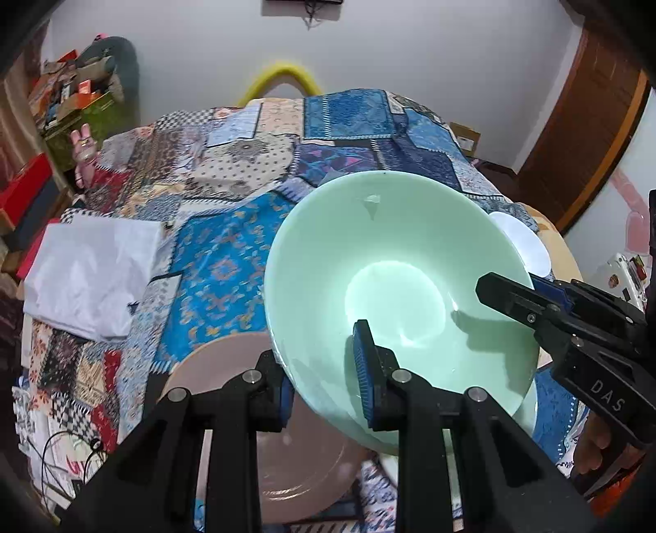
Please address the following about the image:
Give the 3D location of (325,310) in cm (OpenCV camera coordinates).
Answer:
(-0.2, 2.4, 13.0)

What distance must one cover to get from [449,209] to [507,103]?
214.3cm

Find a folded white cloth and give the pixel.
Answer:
(90, 271)

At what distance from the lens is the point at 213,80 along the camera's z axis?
1.043 metres

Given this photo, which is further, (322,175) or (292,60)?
(292,60)

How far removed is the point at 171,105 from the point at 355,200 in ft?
5.403

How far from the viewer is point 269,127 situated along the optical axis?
610mm

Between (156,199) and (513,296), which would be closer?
(513,296)

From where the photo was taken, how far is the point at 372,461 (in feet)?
0.580

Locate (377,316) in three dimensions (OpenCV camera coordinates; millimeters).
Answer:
(29, 30, 143)

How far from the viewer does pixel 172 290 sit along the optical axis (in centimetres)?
29.4

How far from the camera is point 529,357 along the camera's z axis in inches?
3.99

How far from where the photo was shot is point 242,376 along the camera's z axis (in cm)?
7.6

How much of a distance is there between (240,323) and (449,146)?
0.738 m

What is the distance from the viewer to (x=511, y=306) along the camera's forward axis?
0.102m

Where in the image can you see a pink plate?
(312,463)

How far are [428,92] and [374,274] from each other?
172.3 cm

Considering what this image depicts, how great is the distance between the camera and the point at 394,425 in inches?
2.54

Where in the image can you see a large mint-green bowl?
(394, 263)

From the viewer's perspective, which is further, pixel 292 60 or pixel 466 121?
pixel 466 121
